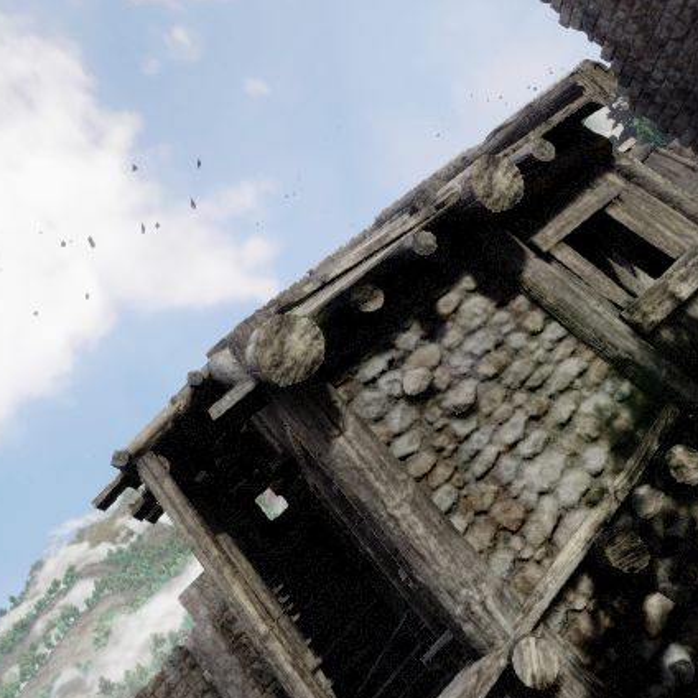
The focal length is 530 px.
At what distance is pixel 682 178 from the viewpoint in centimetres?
2166

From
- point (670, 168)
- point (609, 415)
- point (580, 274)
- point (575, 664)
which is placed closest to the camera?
point (575, 664)

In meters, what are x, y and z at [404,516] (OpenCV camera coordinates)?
(0.44, 1.31, 4.15)

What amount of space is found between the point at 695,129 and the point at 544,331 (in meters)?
14.2

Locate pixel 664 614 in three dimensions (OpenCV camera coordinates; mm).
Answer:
(2324, 1950, 3808)

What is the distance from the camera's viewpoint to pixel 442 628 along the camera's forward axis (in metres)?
5.99

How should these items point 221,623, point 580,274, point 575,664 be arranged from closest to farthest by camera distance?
point 575,664, point 580,274, point 221,623

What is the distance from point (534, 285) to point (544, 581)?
2.71 meters

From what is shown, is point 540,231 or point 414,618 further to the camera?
point 414,618

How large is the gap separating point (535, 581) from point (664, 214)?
14.2 ft

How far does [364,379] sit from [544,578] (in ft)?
7.13

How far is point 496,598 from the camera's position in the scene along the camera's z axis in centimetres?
388

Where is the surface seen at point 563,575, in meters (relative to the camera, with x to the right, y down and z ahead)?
(1.62, 1.69, 3.91)

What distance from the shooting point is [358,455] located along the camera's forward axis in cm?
437

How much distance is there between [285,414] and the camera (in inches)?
186

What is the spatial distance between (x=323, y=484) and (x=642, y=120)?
2503 inches

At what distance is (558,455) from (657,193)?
354cm

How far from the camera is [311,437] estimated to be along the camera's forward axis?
14.9ft

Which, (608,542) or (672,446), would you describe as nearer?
(608,542)

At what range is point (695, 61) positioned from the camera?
13.3 meters

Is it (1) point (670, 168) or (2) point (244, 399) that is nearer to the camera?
(2) point (244, 399)

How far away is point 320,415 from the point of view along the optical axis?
455 cm

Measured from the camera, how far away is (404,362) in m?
4.95
